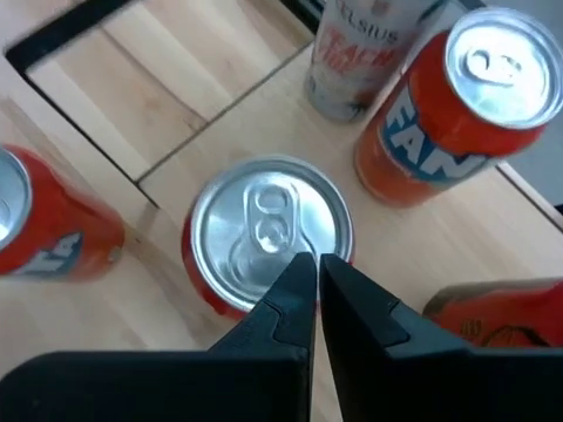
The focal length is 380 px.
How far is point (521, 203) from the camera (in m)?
0.276
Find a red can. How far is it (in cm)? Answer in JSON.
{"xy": [266, 229], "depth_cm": 12.5}
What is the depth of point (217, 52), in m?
0.326
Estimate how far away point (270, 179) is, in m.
0.129
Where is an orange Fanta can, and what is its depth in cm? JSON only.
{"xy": [467, 106], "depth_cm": 15.0}
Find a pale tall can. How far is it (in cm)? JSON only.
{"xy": [367, 47], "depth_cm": 19.0}
